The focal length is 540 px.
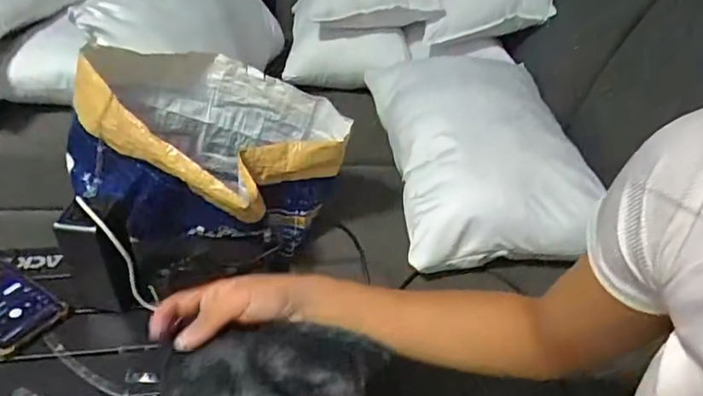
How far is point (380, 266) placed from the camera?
76.6cm

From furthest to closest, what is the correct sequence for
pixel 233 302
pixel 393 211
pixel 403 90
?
pixel 403 90 → pixel 393 211 → pixel 233 302

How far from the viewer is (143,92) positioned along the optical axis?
71.9cm

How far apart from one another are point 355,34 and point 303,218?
0.477 metres

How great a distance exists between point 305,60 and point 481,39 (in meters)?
0.353

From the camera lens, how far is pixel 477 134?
2.635 ft

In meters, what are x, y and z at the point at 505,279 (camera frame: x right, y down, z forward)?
(0.224, 0.119, 0.782)

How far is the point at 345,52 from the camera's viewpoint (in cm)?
108.6

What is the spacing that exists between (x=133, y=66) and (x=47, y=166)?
480 mm

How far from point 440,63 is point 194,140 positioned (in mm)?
466

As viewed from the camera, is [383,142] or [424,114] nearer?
[424,114]

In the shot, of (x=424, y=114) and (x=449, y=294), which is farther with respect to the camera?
(x=424, y=114)

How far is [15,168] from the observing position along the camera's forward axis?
3.298 feet

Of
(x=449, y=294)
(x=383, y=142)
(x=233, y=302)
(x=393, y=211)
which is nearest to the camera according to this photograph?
(x=233, y=302)

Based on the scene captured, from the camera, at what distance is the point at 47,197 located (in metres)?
1.073

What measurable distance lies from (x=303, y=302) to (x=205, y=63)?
0.414 metres

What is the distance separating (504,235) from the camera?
72.5cm

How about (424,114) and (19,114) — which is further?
(19,114)

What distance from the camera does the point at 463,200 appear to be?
0.719 metres

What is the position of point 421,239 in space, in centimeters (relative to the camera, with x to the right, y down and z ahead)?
(9.4, 5.6, 72.5)

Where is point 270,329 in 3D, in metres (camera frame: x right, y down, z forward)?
(-0.065, 0.104, 0.426)

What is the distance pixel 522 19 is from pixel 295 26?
0.447 m

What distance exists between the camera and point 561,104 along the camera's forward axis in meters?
1.175
